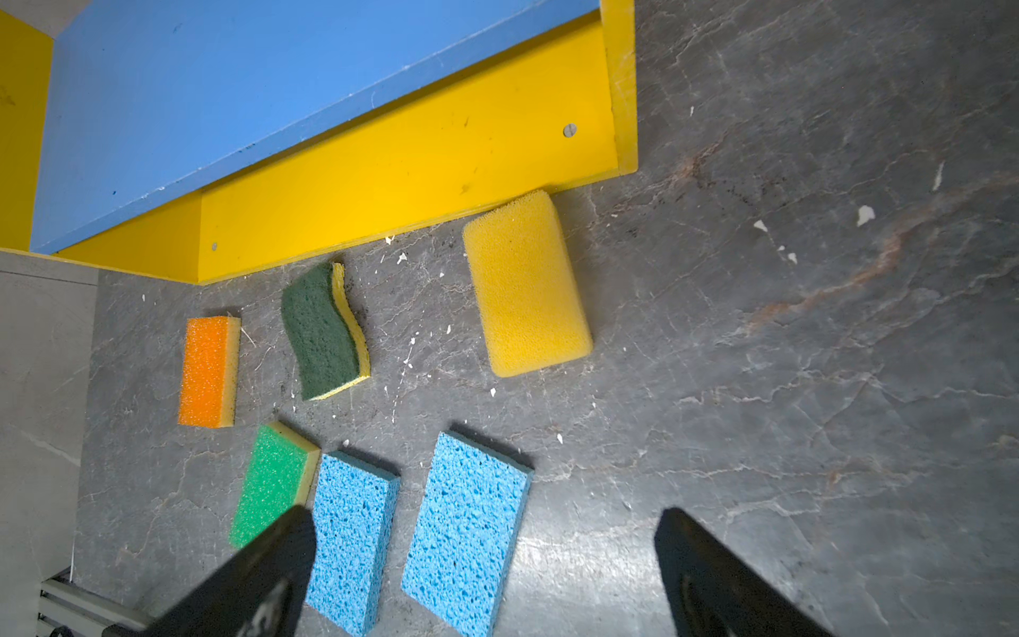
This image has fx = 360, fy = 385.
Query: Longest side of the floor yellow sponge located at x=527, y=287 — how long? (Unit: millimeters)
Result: 112 millimetres
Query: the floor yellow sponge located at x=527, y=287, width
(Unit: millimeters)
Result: 71 millimetres
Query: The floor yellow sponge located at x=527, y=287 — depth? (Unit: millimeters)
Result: 248 millimetres
